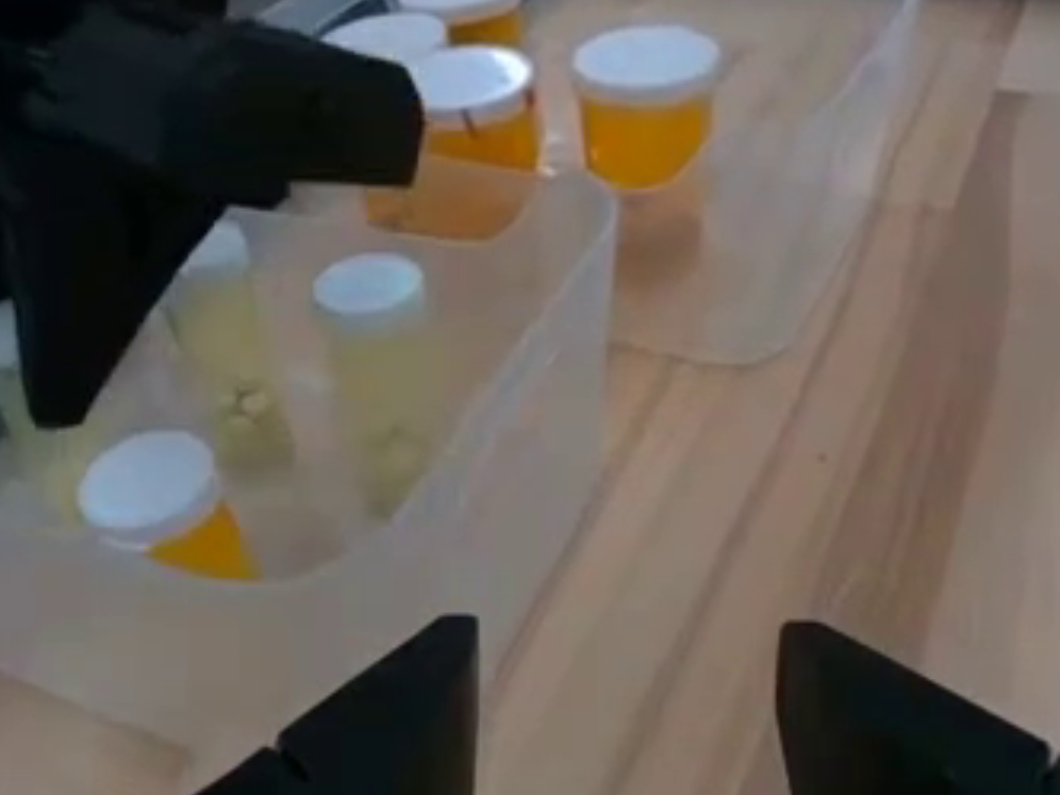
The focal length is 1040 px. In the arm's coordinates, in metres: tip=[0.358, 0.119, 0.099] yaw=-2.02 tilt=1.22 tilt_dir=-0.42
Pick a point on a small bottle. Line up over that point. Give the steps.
Small bottle: at (387, 381)
Spot straight below the gripper: below the picture
Offset right in the picture ≈ -0.055 m
Offset up in the picture ≈ 0.139 m
Picture right, in the arm's axes = (cos(yaw), sin(yaw)) = (cos(-2.02), sin(-2.02)) = (-0.434, -0.901)
Picture up, in the arm's axes = (-sin(yaw), cos(yaw)) = (0.901, -0.434)
Move = offset right × picture right + offset up × picture up = -0.055 × (-0.434, -0.901) + 0.139 × (0.901, -0.434) = (0.149, -0.011) m
Target = tip + move = (0.358, 0.119) + (0.149, -0.011) = (0.507, 0.108) m
Distance to move = √(0.149² + (-0.011)²) = 0.149 m
Lined up to begin with (within 0.02 m)? 0.149 ≥ 0.02, so no
